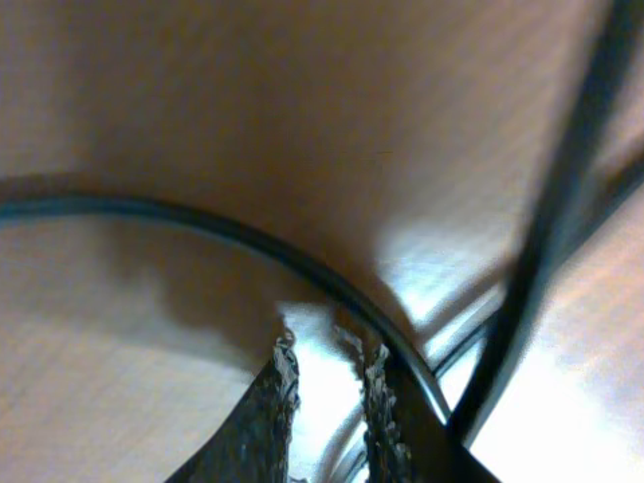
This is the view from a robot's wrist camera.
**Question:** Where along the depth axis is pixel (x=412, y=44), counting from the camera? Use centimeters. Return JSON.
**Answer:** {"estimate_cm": 7.9}

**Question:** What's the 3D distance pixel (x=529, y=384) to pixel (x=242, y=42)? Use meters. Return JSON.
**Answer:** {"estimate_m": 0.101}

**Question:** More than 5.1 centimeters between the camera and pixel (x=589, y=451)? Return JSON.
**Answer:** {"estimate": true}

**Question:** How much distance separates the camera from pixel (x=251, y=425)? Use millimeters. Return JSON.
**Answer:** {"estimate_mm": 65}

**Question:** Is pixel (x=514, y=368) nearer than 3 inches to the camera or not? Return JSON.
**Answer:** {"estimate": false}

